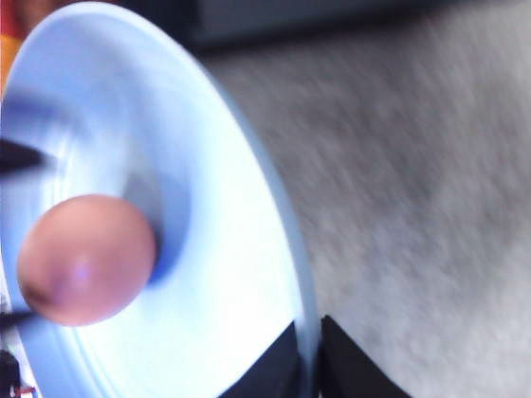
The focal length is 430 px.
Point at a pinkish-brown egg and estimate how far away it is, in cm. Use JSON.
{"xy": [87, 256], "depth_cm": 15.0}
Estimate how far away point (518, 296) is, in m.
0.152
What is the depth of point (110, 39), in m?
0.139
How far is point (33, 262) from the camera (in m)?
0.148
